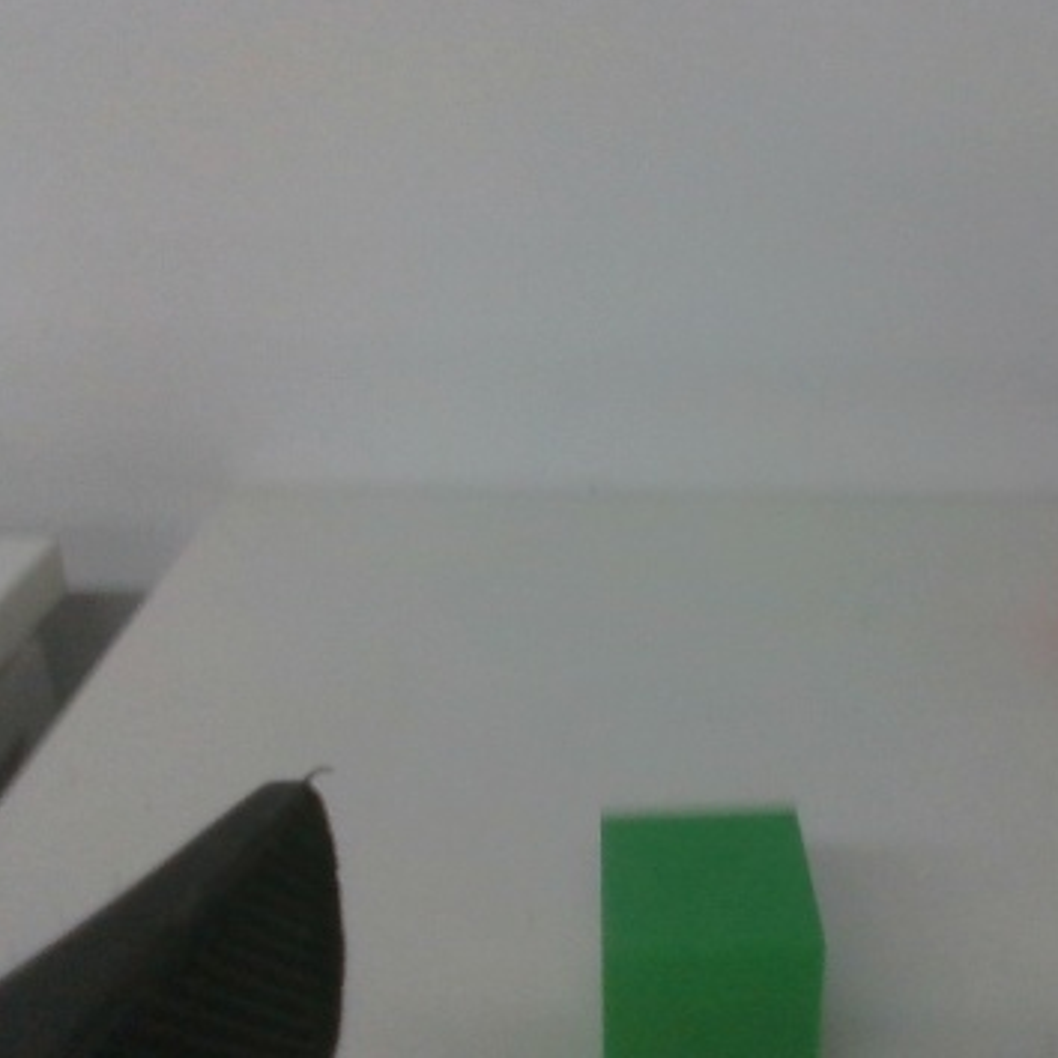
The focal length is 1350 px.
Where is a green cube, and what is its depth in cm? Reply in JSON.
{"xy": [709, 927], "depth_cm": 30.6}
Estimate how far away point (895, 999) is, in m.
0.350
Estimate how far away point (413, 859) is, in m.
0.395
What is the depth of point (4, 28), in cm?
55.5
